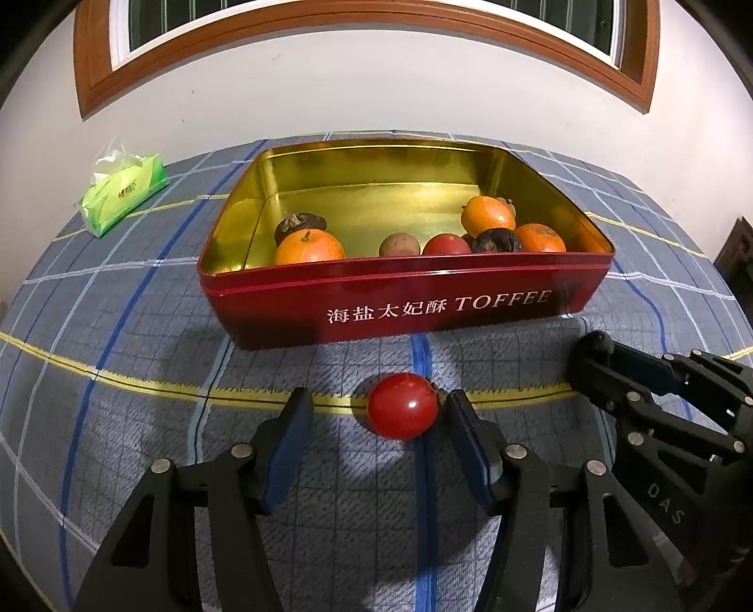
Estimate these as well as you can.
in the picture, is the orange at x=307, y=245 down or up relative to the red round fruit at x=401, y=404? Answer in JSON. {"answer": "up"}
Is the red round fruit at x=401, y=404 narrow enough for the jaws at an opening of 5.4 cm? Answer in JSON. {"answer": true}
